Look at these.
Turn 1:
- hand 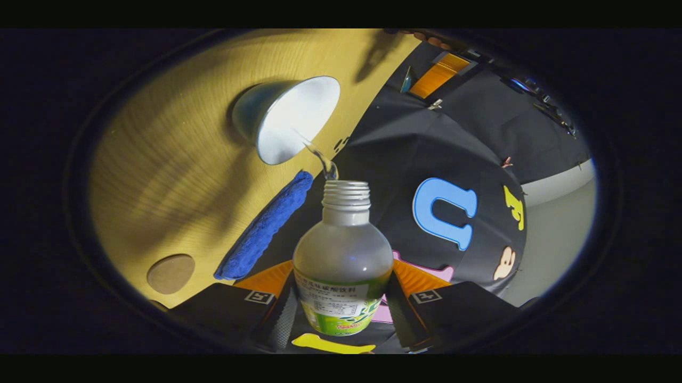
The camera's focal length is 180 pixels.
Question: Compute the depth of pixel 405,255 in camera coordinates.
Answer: 20.9 inches

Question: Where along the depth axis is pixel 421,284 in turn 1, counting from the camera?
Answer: 3.4 inches

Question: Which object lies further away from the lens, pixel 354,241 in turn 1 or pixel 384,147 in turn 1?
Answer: pixel 384,147 in turn 1

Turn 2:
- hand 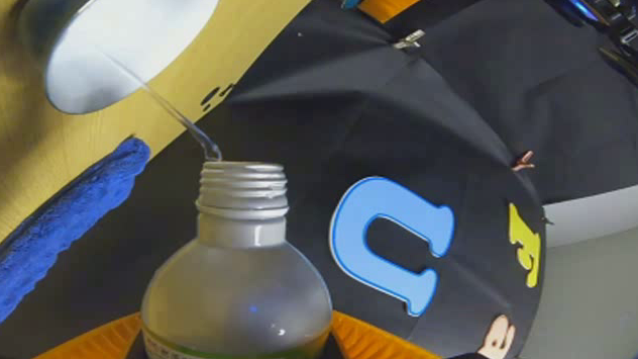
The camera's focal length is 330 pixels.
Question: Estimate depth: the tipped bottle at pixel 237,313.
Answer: 3.1 inches

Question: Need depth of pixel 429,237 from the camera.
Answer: 24.0 inches

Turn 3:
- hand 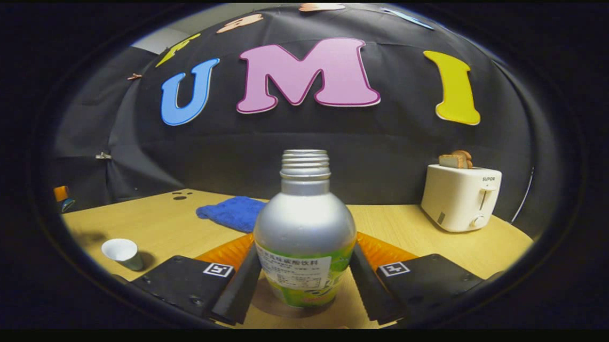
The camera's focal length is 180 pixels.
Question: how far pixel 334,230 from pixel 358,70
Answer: 18.0 inches

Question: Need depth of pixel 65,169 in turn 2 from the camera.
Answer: 7.9 inches

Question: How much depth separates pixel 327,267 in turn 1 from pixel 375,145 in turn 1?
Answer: 18.9 inches

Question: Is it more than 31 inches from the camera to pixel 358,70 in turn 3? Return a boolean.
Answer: false

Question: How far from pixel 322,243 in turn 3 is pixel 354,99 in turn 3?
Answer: 16.3 inches

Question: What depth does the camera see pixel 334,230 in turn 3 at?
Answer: 3.4 inches

